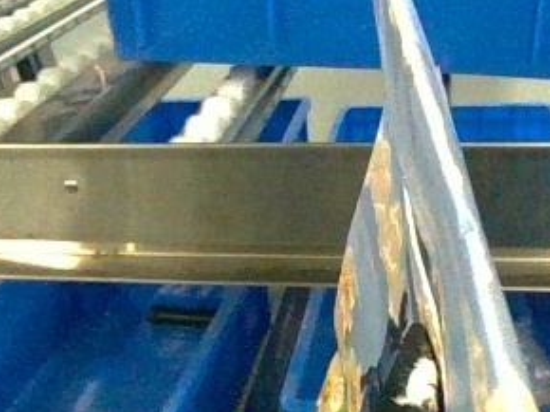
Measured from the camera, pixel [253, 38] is 57.6 centimetres away.
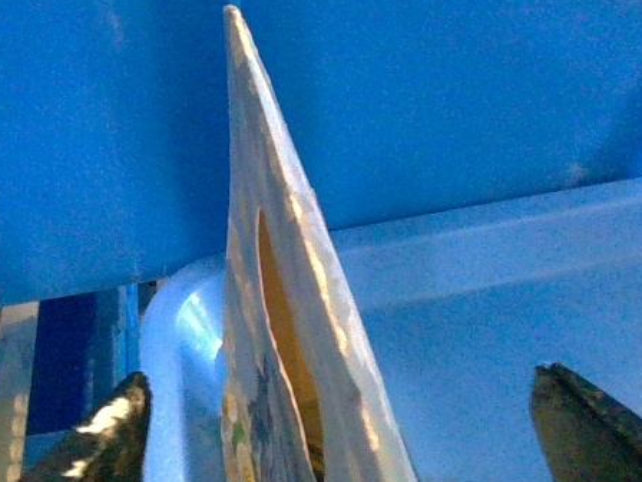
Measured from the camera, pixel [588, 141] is 25.2 centimetres away.
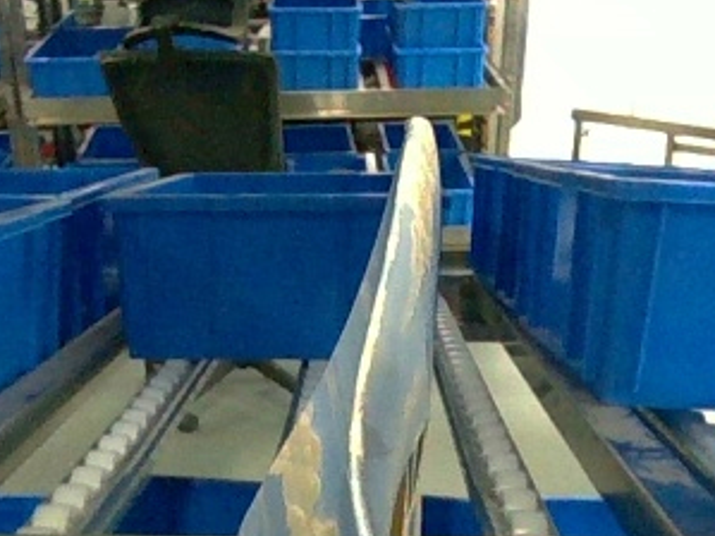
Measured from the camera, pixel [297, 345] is 101.8 centimetres away.
